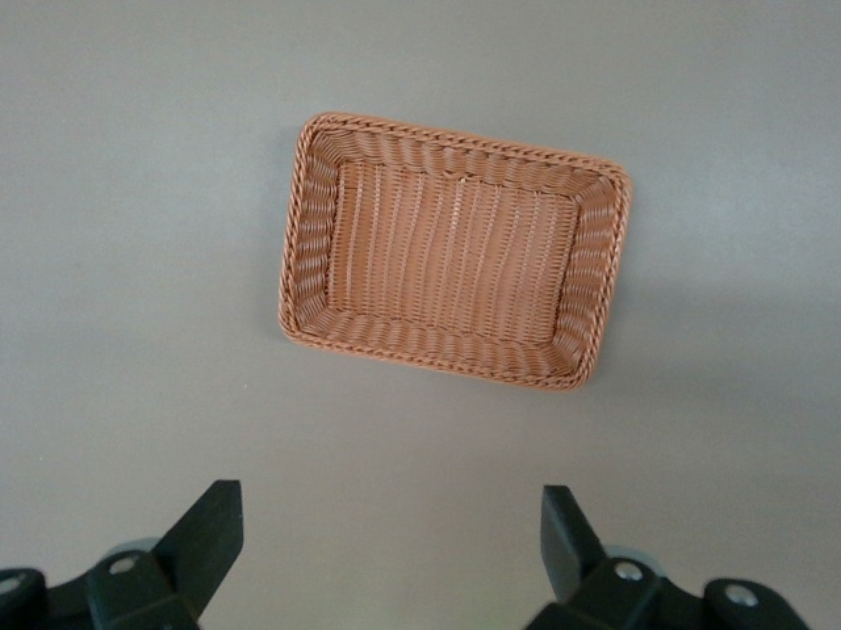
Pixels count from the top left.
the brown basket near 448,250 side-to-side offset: 3.7 cm to the right.
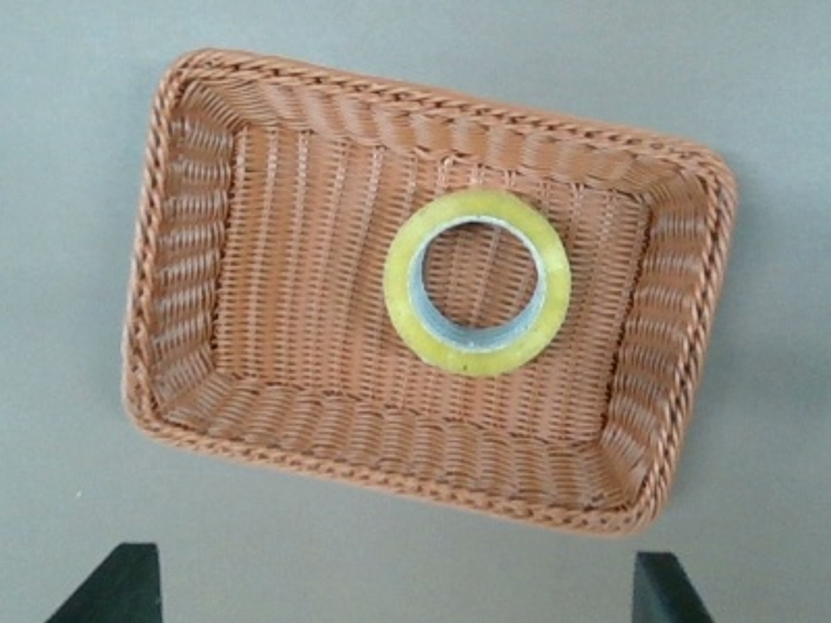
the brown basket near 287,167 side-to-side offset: 9.6 cm to the left.
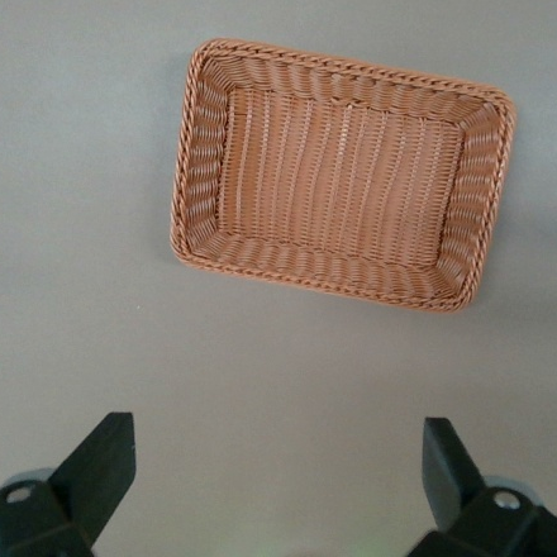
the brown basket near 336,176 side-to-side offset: 4.0 cm to the right.
